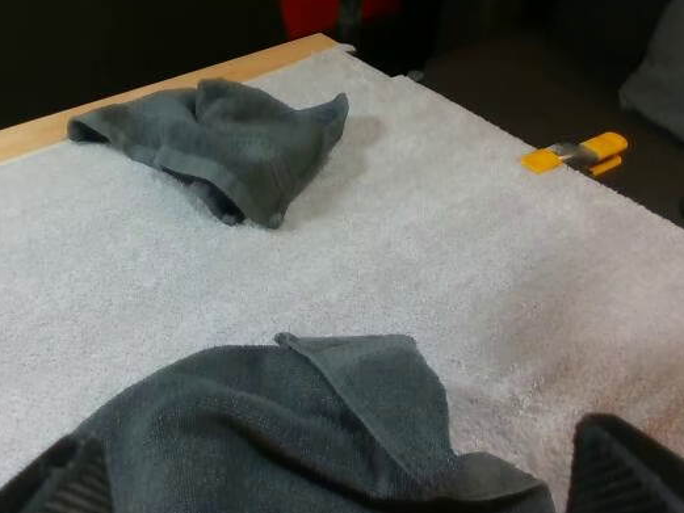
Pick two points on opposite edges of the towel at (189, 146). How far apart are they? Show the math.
Physical size ~ 22.8 cm
Endpoints: (69, 131), (320, 163)
Size in the image = sqrt((320 - 69)**2 + (163 - 131)**2) = 253 px
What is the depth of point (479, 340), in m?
0.576
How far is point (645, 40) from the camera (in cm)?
109.9
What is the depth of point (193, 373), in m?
0.522
